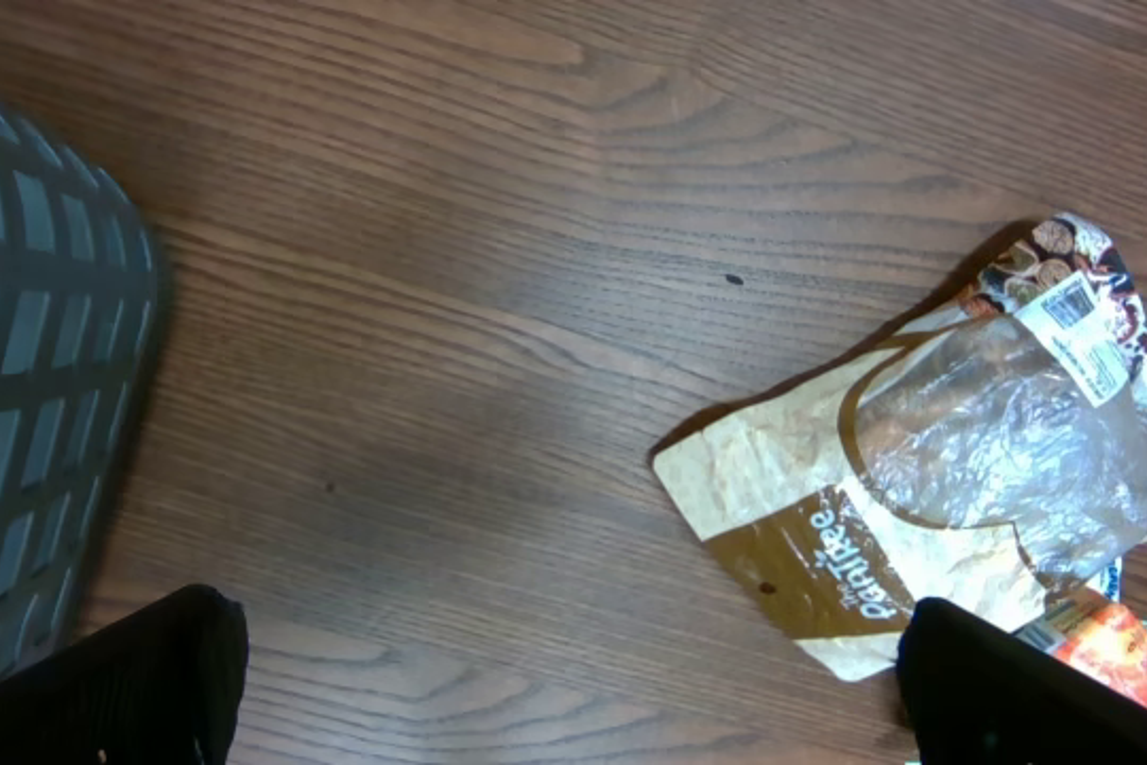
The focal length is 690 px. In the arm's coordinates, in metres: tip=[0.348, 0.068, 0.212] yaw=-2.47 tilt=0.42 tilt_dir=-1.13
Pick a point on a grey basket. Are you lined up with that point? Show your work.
Grey basket: pixel (24, 266)
Going straight down, the gripper lands at: (517, 433)
Offset right in the picture: about -0.136 m
Offset up in the picture: about 0.059 m
Picture right, in the arm's axes = (cos(yaw), sin(yaw)) = (cos(-2.47), sin(-2.47)) = (-0.783, -0.622)
Picture up, in the arm's axes = (-sin(yaw), cos(yaw)) = (0.622, -0.783)
Move = offset right * picture right + offset up * picture up = -0.136 * (-0.783, -0.622) + 0.059 * (0.622, -0.783) = (0.143, 0.038) m
New position = tip + move = (0.348, 0.068) + (0.143, 0.038) = (0.491, 0.106) m
Distance to move = sqrt(0.143^2 + 0.038^2) = 0.148 m
Lined up (within 0.02 m)? 0.148 >= 0.02, so no
